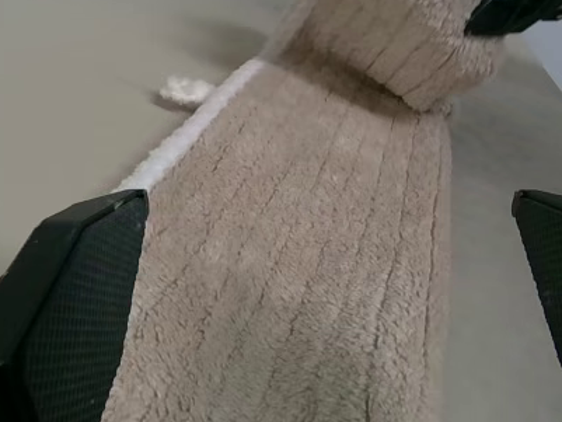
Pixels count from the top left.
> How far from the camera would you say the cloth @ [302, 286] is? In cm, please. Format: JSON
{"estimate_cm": 15.7}
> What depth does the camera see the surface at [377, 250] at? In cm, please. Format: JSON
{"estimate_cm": 18.0}
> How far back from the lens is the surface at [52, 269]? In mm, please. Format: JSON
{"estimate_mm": 68}
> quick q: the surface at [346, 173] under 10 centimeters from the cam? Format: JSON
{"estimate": false}
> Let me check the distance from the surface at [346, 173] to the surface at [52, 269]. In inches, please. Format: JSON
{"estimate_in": 6.1}
